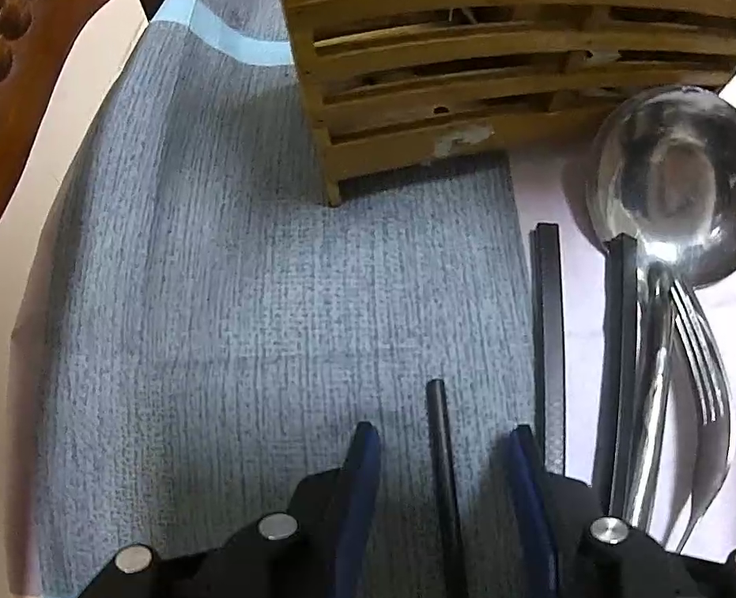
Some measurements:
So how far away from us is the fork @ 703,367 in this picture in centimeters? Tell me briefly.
Estimated at 11.7 centimeters.

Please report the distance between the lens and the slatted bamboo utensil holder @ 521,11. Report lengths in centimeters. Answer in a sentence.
That's 9.1 centimeters.

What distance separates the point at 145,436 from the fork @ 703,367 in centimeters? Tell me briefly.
Roughly 16.3 centimeters in a straight line.

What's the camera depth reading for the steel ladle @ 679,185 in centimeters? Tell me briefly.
Approximately 12.1 centimeters.

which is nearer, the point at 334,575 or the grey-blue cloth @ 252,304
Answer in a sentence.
I'd say the point at 334,575.

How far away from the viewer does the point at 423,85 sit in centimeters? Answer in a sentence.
Its depth is about 11.0 centimeters.

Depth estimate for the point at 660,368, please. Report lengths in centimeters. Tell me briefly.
Around 12.2 centimeters.

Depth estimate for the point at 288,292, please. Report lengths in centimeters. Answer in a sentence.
I'd estimate 14.0 centimeters.

